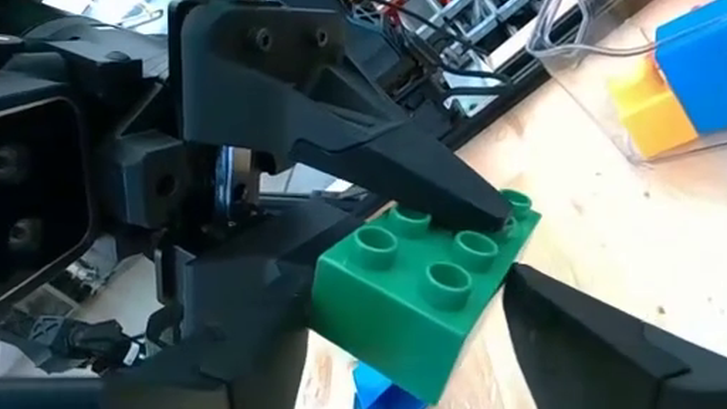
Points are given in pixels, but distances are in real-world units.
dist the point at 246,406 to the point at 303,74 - 92 mm.
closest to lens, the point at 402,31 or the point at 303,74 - The point at 303,74.
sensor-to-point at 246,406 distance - 64 mm.
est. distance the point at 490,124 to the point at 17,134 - 446 mm.
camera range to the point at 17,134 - 105 mm.
